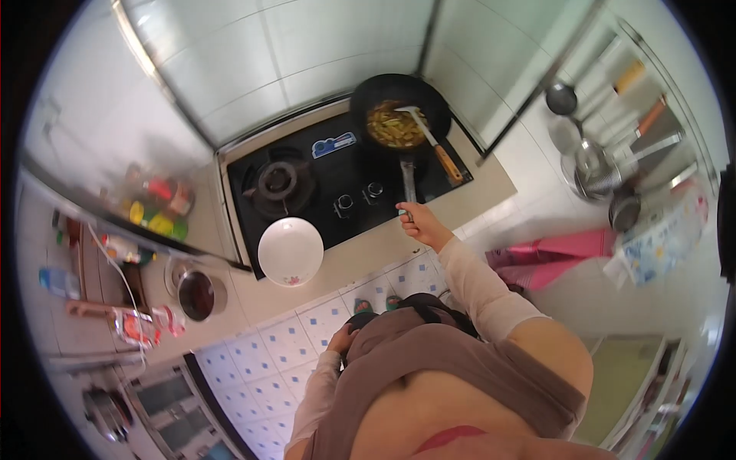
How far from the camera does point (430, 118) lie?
1.423m

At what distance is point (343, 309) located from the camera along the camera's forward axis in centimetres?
134.9

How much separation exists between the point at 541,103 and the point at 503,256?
2.177ft

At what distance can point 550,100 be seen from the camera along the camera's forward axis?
0.414 meters

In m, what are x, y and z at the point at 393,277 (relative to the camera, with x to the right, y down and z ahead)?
(0.095, 0.275, 1.307)

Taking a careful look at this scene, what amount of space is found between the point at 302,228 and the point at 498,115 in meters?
0.721

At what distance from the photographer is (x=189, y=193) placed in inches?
23.18

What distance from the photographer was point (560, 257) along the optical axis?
0.600 meters

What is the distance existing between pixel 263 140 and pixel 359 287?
978mm

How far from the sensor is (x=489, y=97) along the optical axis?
2.169 feet

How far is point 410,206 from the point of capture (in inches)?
21.08

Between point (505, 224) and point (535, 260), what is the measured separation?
23.1cm

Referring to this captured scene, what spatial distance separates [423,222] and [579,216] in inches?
20.99

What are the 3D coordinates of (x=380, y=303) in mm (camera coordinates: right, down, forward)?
(26, 455, 1377)

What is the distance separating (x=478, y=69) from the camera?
0.624m

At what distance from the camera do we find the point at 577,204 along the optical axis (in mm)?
519

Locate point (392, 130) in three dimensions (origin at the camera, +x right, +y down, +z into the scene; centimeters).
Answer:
(4.8, -29.0, 66.1)

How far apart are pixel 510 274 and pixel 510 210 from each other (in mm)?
250
